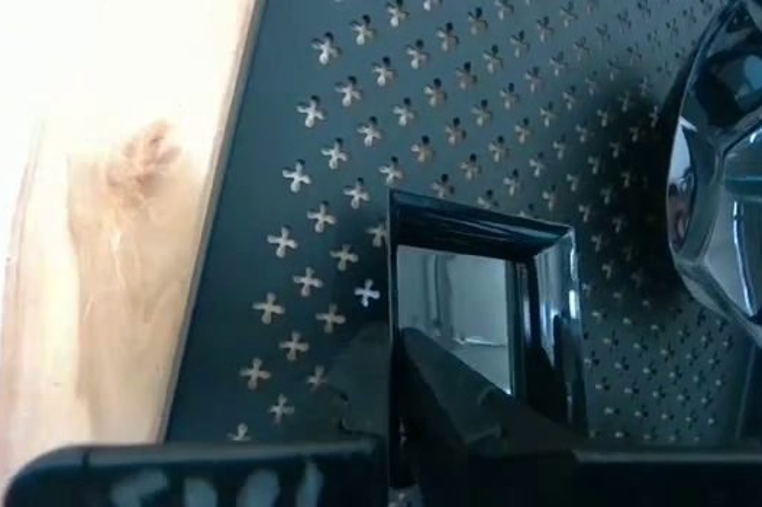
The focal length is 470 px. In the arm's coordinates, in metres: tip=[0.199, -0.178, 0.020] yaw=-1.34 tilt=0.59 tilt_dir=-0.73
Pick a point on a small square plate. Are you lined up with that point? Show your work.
Small square plate: pixel (477, 296)
Going straight down, the gripper lands at: (368, 337)
Gap right in the picture ≈ 0.033 m
Gap up in the picture ≈ 0.010 m
Picture right, in the arm's axes = (cos(yaw), sin(yaw)) = (cos(-1.34), sin(-1.34)) = (0.229, -0.973)
Picture up, in the arm's axes = (-sin(yaw), cos(yaw)) = (0.973, 0.229)
Move = gap right × picture right + gap up × picture up = 0.033 × (0.229, -0.973) + 0.010 × (0.973, 0.229) = (0.017, -0.030) m
Target = tip + move = (0.199, -0.178) + (0.017, -0.030) = (0.216, -0.208) m
Distance to move = √(0.017² + (-0.030)²) = 0.034 m
Lined up (within 0.02 m)? 0.034 ≥ 0.02, so no
